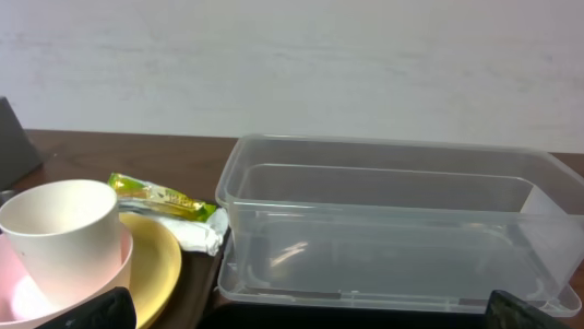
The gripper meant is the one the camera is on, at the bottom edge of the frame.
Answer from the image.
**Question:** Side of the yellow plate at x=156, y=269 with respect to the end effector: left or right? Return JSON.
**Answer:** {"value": "left"}

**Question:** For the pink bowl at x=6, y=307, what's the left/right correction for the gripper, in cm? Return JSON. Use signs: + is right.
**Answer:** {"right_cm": -23.4}

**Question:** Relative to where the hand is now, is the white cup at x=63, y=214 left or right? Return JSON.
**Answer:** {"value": "left"}

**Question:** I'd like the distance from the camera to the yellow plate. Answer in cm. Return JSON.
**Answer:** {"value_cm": 31.2}

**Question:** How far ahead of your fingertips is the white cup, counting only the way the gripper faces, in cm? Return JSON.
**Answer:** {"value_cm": 17.3}

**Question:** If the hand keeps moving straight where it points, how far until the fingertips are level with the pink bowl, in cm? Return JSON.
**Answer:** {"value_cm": 13.8}

